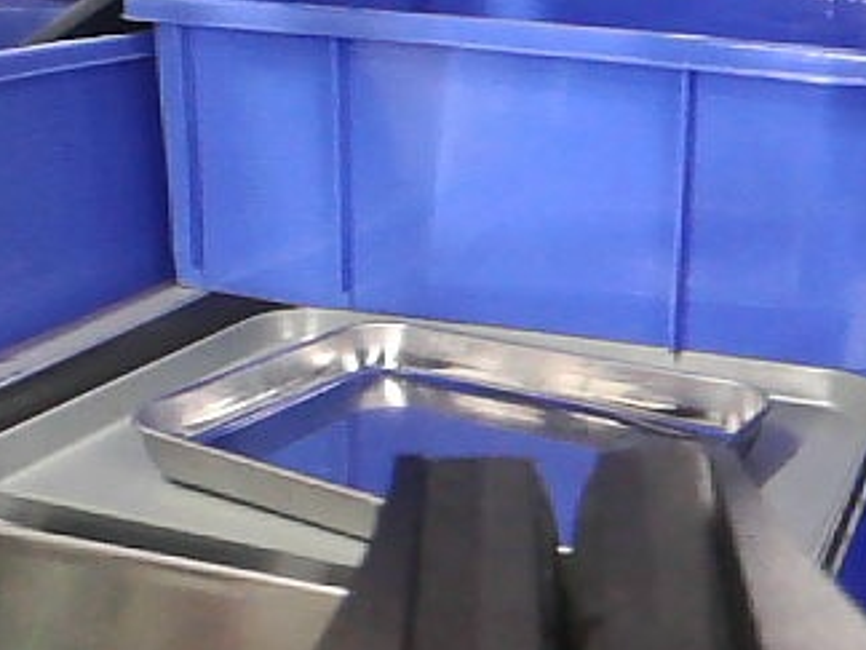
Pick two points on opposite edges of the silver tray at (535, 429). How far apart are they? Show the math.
Real size ≈ 27.0 cm
Edges: (137, 425), (754, 432)
Size in pixels = √((754 - 137)² + (432 - 425)²) = 617 px
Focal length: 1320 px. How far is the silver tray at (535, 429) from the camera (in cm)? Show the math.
Distance = focal length · real size / size in pixels = 1320 · 27.0 / 617 = 57.8 cm
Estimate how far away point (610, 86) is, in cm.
63.7
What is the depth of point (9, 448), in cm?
57.2
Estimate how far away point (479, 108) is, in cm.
66.9
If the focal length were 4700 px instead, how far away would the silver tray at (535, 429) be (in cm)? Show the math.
Distance = focal length · real size / size in pixels = 4700 · 27.0 / 617 = 205.7 cm
